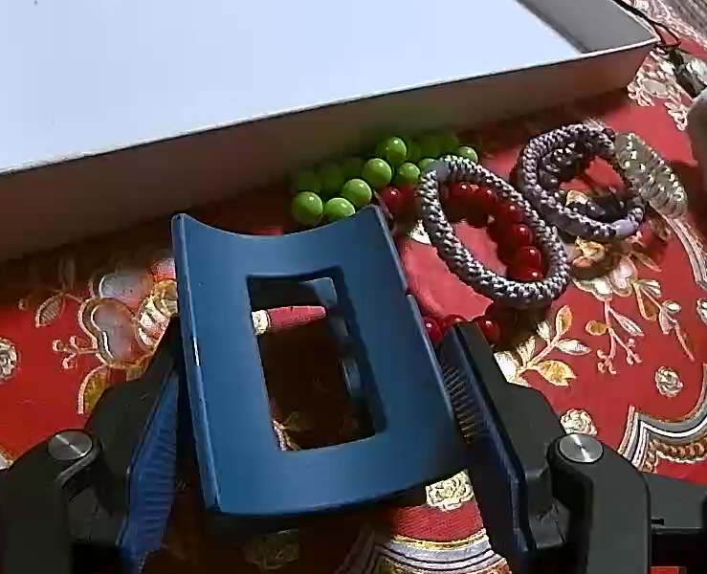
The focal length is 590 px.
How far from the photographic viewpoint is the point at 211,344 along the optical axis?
0.11m

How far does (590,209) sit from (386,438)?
140mm

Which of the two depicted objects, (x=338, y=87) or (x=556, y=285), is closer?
(x=556, y=285)

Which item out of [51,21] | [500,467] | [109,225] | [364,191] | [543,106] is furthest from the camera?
[543,106]

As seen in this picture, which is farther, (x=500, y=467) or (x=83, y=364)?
(x=83, y=364)

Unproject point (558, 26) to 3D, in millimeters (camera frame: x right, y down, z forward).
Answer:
(128, -155, 320)

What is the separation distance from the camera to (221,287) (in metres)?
0.12

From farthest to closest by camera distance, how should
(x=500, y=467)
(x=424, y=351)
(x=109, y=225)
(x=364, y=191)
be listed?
(x=364, y=191) → (x=109, y=225) → (x=424, y=351) → (x=500, y=467)

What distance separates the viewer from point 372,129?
0.18 m

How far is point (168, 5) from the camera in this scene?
0.22 m

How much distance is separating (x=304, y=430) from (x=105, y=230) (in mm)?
75

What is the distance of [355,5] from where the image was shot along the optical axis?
26.3cm

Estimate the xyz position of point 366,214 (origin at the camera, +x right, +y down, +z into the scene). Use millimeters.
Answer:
(3, -16, 130)

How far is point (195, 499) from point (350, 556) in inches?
1.41

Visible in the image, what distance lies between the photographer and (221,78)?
20.2 cm

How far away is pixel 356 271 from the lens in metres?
0.12

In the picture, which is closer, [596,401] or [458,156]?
[596,401]

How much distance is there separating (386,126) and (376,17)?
11.1cm

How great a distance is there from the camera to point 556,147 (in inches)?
8.63

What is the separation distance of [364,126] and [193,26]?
100mm

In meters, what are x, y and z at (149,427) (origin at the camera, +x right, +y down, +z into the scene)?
(-0.031, 0.023, 0.086)

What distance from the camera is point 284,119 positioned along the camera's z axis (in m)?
0.15

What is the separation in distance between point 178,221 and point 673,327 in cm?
17.2
